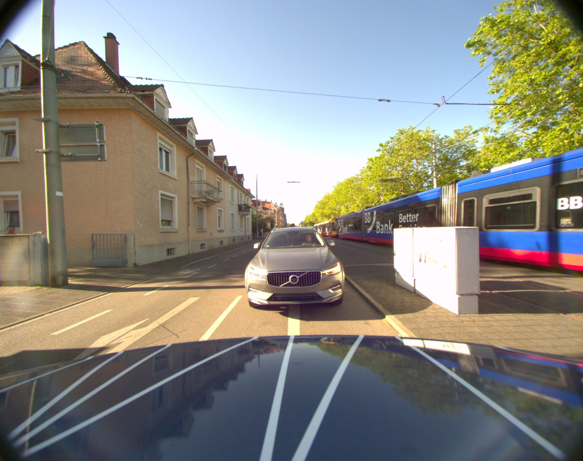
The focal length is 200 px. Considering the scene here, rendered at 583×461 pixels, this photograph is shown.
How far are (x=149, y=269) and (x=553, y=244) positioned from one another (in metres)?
14.2

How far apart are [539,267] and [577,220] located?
1506 millimetres

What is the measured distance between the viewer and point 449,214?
8801mm

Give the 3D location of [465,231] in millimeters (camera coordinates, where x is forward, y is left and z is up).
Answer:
(8021, -6790, 63)

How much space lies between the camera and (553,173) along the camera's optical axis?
214 inches

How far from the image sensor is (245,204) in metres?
29.7

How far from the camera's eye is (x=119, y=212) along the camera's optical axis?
9.22 m

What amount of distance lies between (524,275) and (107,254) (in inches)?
617

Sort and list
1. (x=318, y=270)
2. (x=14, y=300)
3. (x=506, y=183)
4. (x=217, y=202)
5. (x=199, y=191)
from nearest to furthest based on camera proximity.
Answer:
(x=318, y=270) → (x=14, y=300) → (x=506, y=183) → (x=199, y=191) → (x=217, y=202)

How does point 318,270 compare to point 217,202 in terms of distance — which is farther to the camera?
point 217,202

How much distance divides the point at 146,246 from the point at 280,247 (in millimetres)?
7563

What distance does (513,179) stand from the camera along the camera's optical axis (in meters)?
6.35

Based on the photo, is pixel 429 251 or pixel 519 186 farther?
pixel 519 186

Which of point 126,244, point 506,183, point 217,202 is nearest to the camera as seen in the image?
point 506,183

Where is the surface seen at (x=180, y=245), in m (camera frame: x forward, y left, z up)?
(12.87, 7.08, -0.77)

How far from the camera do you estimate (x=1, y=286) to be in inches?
228

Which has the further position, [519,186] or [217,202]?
[217,202]

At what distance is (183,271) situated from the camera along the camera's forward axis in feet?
31.1

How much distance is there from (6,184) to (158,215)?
6065 millimetres

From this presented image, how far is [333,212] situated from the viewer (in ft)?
231

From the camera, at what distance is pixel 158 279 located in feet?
25.8

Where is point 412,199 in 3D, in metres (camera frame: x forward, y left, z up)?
(11.52, -6.75, 1.89)

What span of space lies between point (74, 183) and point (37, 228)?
8.75 feet
